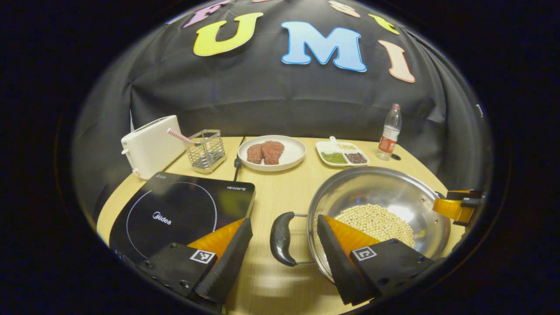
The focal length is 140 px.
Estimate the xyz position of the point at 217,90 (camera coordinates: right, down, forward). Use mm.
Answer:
(-265, -332, 481)

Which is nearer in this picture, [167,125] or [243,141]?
[167,125]

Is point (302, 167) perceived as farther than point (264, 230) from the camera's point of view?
Yes

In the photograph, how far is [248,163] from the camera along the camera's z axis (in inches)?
14.39

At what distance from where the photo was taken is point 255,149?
1.489 ft

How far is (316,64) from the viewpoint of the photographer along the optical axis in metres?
0.415

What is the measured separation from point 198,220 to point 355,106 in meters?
0.645

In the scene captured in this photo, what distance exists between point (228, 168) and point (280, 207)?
0.684 ft

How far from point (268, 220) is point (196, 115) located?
60.7 centimetres

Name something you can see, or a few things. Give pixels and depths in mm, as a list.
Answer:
- wooden bench (280,192): 302 mm
- induction cooktop (179,212): 172 mm

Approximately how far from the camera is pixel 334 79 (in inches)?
17.42

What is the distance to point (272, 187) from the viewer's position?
31.7 centimetres

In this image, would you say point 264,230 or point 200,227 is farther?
point 264,230

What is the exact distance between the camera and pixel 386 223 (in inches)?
6.95

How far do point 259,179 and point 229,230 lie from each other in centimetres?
23.4

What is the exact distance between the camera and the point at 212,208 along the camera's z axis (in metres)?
0.192

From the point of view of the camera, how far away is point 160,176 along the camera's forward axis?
256 mm

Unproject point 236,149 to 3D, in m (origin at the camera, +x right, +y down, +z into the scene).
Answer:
(-0.156, -0.041, 0.490)
